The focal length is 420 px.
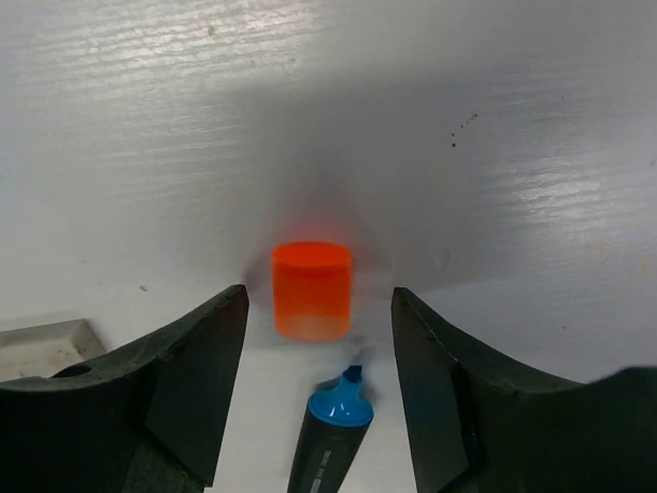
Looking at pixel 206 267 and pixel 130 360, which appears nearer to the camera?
pixel 130 360

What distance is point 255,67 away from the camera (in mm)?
115

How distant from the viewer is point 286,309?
14.2 cm

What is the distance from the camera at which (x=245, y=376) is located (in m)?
0.176

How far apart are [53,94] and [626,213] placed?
0.582 feet

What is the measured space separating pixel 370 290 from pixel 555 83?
8.5 centimetres

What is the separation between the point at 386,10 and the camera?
10.7 centimetres

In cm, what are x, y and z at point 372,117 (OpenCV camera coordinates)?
(1.3, -3.7, 12.0)

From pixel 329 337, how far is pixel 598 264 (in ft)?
0.312

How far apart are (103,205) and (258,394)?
9.8 centimetres

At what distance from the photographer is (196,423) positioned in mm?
99

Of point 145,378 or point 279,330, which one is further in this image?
point 279,330

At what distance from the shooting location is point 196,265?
0.488ft

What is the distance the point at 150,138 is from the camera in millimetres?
126

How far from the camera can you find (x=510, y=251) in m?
0.141

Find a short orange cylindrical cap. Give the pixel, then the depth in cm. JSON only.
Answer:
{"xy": [312, 291], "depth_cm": 13.8}

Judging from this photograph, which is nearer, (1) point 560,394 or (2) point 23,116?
(1) point 560,394

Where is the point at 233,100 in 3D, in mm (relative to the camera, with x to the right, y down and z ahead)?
(-27, -41, 119)
